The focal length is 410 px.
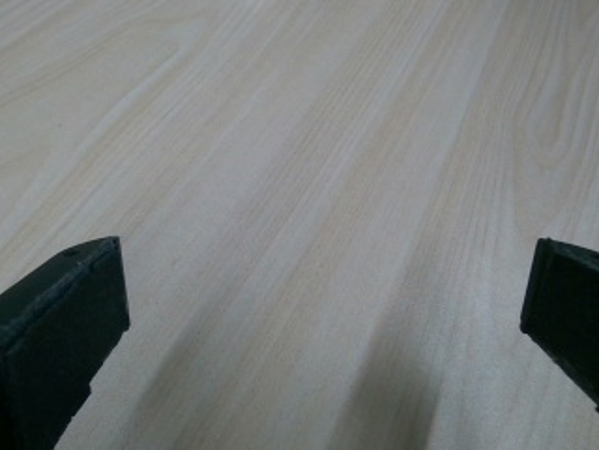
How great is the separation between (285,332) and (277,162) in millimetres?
64

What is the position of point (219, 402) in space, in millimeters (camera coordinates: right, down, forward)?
(-22, 48, 109)

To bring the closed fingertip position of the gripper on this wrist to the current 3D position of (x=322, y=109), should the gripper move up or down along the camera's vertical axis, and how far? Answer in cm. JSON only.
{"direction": "up", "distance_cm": 5.5}

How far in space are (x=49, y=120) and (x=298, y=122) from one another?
0.312 feet

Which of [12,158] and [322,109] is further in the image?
[322,109]

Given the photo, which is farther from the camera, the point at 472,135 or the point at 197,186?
the point at 472,135

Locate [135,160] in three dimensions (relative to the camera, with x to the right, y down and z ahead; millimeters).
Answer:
(-59, -23, 146)

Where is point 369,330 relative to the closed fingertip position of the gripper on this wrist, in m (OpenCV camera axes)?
(0.015, 0.025, 0.010)

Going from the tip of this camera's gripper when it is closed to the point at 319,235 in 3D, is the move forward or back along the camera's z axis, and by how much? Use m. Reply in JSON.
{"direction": "forward", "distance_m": 0.025}

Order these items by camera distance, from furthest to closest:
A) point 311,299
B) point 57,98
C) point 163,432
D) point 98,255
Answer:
1. point 57,98
2. point 311,299
3. point 163,432
4. point 98,255

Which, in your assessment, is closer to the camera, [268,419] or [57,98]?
[268,419]

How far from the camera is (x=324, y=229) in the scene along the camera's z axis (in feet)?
0.458

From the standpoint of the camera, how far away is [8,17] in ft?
0.577

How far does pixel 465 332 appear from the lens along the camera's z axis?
0.417 feet

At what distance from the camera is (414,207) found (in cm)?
14.9

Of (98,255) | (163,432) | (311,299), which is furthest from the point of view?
(311,299)

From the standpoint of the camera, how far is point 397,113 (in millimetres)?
172

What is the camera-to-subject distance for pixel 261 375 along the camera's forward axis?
0.114m

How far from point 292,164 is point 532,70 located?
0.434ft

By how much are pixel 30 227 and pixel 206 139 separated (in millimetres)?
67

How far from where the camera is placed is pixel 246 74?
17.4cm

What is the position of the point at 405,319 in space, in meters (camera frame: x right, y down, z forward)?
(0.033, 0.029, 0.127)

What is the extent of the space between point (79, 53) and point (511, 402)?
20.5 cm

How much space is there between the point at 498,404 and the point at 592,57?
0.186 m

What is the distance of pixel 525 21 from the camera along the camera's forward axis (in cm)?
21.6

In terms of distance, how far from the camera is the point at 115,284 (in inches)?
3.14

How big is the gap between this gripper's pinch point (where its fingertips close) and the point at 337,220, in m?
0.031
